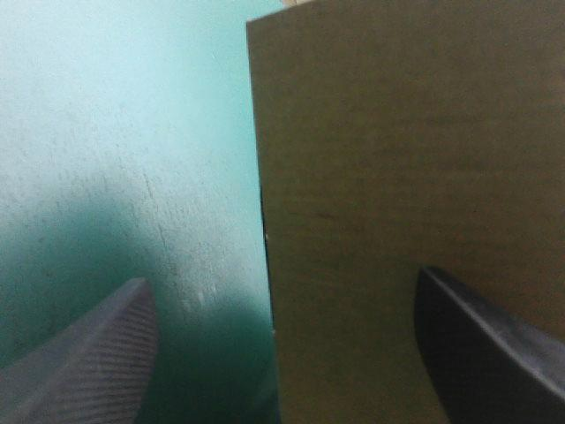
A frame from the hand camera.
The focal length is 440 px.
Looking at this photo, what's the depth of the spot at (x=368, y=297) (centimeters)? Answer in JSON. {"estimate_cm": 13.0}
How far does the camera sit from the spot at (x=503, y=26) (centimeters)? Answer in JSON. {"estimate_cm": 10.4}
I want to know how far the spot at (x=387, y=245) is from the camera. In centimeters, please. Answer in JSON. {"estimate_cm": 12.5}
